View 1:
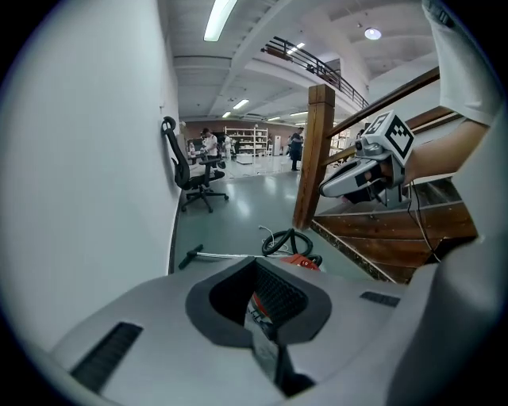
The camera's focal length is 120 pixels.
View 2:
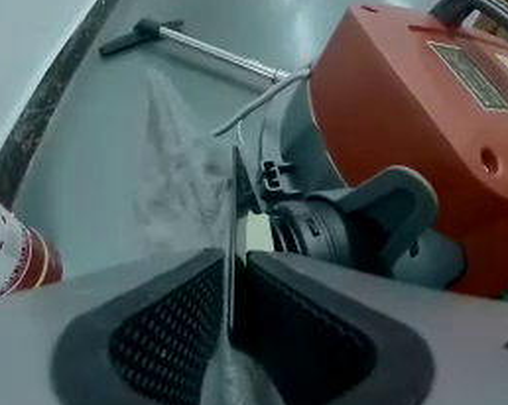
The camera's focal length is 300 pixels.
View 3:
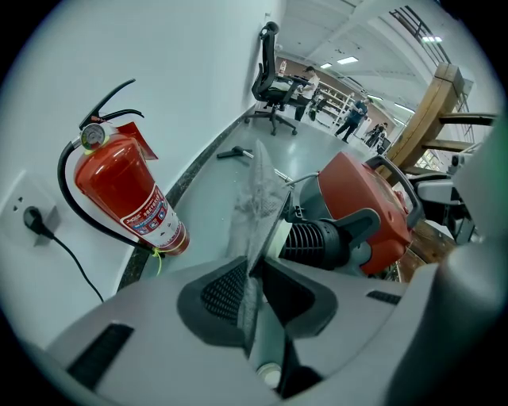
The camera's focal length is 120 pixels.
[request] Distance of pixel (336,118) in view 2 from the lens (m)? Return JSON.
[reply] {"estimate_m": 0.17}
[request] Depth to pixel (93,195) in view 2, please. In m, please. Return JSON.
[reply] {"estimate_m": 0.51}
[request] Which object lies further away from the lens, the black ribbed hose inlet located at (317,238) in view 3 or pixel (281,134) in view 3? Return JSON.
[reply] {"estimate": "pixel (281,134) in view 3"}
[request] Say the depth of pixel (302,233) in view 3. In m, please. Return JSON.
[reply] {"estimate_m": 0.11}
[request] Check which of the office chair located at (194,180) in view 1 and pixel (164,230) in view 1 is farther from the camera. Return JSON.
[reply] {"estimate": "office chair located at (194,180) in view 1"}
